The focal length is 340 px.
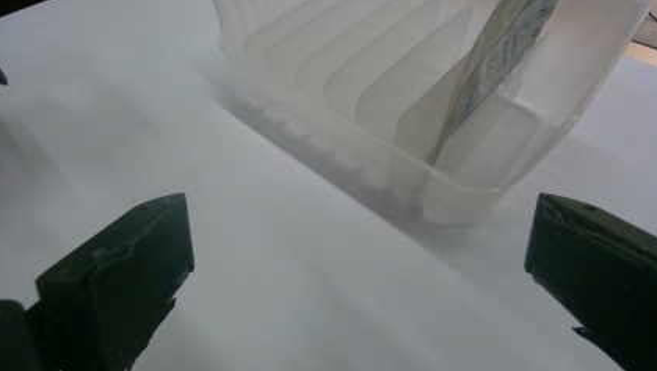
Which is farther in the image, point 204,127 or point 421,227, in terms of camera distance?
point 204,127

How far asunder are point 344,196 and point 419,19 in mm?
142

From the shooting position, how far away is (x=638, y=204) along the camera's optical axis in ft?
0.690

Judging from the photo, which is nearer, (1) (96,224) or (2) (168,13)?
(1) (96,224)

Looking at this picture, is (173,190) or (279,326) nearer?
(279,326)

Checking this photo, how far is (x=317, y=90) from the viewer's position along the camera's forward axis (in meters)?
0.215

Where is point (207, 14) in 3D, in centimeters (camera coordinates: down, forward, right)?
(-18.5, 36.5, -13.0)

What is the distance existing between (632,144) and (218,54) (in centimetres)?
34.4

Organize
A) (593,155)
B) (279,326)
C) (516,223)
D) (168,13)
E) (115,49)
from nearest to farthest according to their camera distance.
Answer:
(279,326) < (516,223) < (593,155) < (115,49) < (168,13)

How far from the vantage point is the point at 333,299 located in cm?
18.9

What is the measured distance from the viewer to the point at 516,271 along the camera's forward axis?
191mm

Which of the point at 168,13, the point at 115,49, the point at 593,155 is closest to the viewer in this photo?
the point at 593,155

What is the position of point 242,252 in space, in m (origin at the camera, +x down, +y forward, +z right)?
(0.041, 0.209, -0.053)

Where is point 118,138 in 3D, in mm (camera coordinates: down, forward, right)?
(-38, 270, -168)

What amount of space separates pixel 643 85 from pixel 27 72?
1.782ft

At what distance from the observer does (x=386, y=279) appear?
194 mm

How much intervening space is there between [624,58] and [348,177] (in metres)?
0.265

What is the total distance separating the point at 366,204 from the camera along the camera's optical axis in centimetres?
22.2

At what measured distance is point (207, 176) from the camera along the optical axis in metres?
0.243

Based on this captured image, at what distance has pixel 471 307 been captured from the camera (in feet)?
0.596

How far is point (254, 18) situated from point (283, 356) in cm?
23.7

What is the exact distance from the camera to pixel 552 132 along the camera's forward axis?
9.67 inches

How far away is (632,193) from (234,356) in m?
0.259
